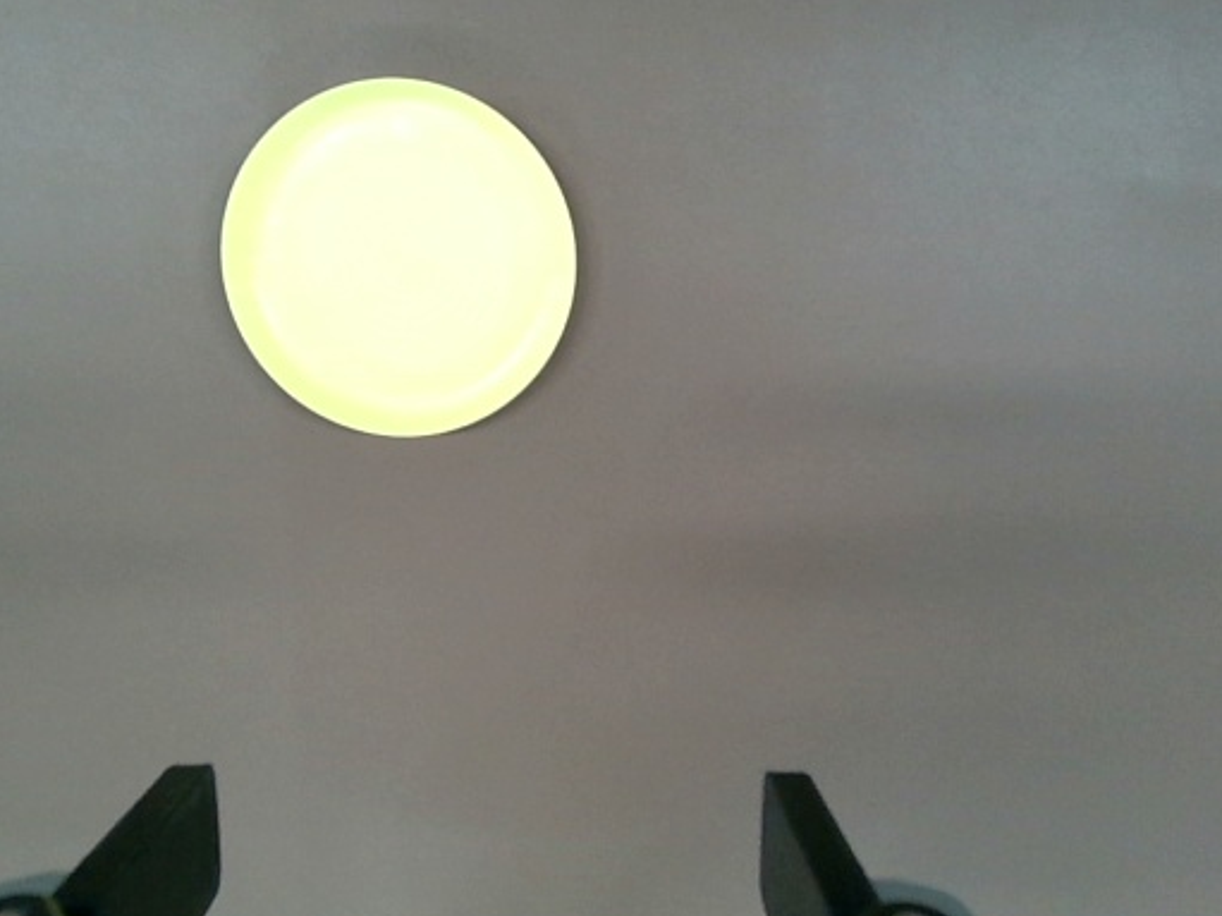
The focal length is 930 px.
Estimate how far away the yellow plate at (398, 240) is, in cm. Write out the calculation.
True size ≈ 18.5 cm
Edge pixels: (399, 80), (399, 434)
Apparent size = 434 - 80 = 354 px
Depth = focal length * true size / apparent size = 930 * 18.5 / 354 = 48.6 cm
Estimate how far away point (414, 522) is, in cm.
54.0
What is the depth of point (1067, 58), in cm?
48.9
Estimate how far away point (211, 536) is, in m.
0.537
